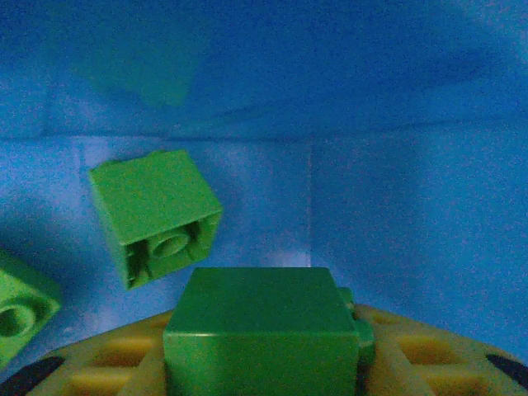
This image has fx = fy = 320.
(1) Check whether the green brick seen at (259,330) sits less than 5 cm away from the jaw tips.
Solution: yep
